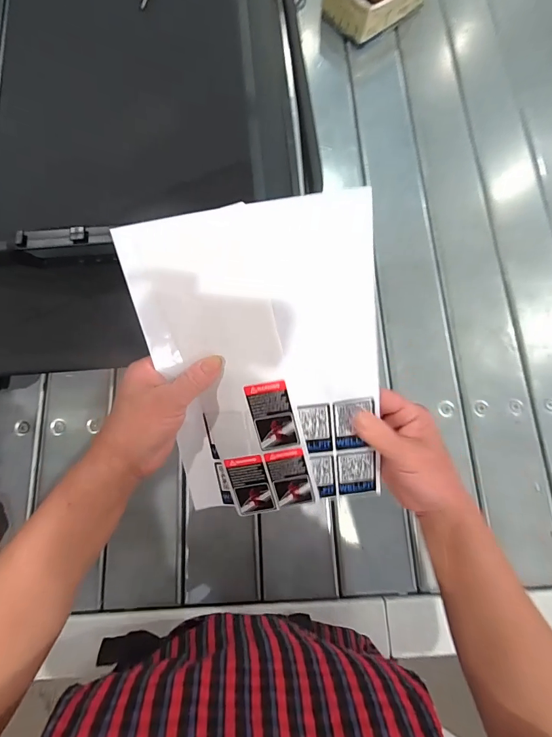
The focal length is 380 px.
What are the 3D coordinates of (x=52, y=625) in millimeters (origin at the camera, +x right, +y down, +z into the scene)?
(-154, 176, 265)

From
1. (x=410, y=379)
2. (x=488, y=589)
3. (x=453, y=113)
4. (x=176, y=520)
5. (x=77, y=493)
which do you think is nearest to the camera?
(x=77, y=493)

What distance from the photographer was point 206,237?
25.9 centimetres

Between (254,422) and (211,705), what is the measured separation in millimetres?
176

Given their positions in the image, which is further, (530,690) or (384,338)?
(384,338)

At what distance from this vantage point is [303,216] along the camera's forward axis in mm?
257

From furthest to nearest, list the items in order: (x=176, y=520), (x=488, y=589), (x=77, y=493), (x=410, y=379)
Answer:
1. (x=410, y=379)
2. (x=176, y=520)
3. (x=488, y=589)
4. (x=77, y=493)

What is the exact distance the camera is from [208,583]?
49.9cm

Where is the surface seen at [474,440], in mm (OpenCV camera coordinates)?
(279, 99, 550)

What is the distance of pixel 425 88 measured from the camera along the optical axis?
0.700 m

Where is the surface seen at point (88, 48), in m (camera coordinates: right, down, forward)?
(-0.313, -0.533, 0.600)

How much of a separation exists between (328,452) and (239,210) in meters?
0.211

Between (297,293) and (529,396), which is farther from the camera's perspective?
(529,396)

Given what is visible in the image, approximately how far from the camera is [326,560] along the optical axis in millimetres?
510

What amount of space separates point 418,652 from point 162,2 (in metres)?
1.061

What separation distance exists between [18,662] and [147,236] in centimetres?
28.7

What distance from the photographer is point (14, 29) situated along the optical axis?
608 millimetres

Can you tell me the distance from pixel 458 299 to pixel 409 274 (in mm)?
83

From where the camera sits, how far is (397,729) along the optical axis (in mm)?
208

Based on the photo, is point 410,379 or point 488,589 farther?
point 410,379

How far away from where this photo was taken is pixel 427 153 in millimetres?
659

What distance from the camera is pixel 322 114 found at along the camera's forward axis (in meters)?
0.709

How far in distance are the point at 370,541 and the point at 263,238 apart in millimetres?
424
